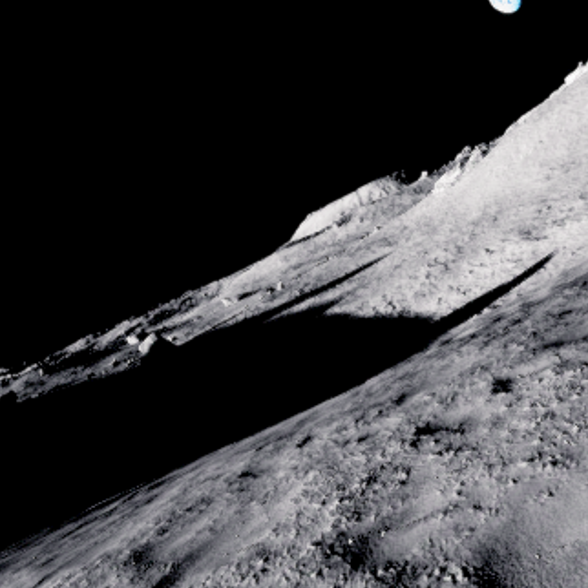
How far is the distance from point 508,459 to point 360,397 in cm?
772

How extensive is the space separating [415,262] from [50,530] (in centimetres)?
4929

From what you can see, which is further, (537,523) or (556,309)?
(556,309)

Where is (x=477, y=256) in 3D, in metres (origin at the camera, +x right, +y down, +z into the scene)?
(15.44, -3.10, 46.73)

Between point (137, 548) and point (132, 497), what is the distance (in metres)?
7.87

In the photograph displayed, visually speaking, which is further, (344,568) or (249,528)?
(249,528)

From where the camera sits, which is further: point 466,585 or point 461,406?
point 461,406

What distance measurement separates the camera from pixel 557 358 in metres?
6.30

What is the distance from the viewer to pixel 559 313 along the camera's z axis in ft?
30.4

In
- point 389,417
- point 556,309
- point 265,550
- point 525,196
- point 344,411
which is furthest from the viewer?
point 525,196

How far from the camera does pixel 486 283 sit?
38.3 m

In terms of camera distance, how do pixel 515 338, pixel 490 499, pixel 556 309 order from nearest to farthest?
pixel 490 499, pixel 515 338, pixel 556 309

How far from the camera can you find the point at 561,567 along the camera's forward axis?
2924mm

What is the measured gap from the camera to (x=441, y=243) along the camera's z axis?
6301cm

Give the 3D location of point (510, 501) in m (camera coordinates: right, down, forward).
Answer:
(1.54, 1.48, 3.90)

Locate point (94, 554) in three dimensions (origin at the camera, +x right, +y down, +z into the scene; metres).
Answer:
(-2.86, 3.90, 9.35)

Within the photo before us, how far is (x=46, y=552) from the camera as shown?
40.5ft

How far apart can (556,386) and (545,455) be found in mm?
1497

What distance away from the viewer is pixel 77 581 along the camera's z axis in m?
8.05

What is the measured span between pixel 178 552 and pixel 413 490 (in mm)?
3312

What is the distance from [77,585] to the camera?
7.89 m

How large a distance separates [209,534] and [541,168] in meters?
66.0

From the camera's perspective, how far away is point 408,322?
41662 millimetres
